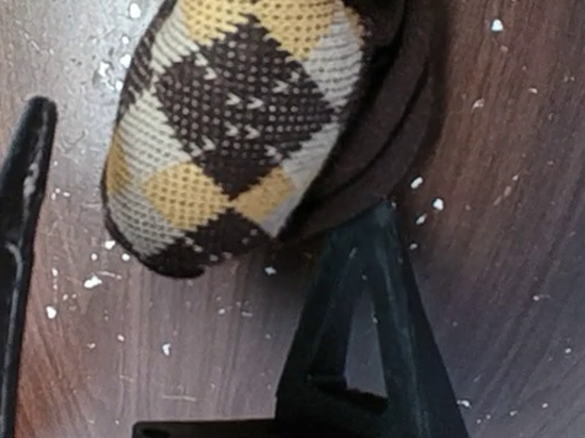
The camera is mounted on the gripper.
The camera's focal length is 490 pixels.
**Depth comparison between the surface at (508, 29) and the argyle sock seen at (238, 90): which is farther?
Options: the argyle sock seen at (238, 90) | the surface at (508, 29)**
the surface at (508, 29)

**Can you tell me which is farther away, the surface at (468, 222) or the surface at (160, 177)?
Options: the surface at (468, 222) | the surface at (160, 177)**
the surface at (468, 222)

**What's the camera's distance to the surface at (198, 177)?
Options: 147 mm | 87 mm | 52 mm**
87 mm

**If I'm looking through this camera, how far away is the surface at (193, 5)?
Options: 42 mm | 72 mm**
72 mm

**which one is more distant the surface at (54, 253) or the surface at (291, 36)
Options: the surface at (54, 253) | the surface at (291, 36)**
the surface at (54, 253)

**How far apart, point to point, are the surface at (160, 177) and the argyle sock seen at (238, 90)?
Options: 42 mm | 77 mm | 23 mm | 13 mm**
23 mm

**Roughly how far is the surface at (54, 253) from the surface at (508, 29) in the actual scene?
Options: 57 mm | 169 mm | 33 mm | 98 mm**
169 mm

